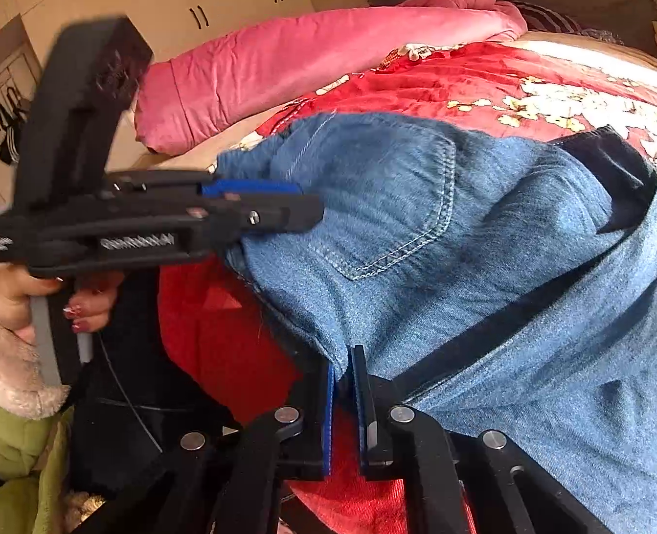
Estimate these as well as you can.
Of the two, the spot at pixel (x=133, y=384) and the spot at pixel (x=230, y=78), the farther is the spot at pixel (x=230, y=78).
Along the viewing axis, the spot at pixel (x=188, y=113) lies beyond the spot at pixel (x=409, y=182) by 0.40 metres.
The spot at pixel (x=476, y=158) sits 0.13 metres from the camera.
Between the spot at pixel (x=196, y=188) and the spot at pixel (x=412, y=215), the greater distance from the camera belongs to the spot at pixel (x=196, y=188).
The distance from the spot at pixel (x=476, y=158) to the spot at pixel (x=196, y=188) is 0.16 metres.
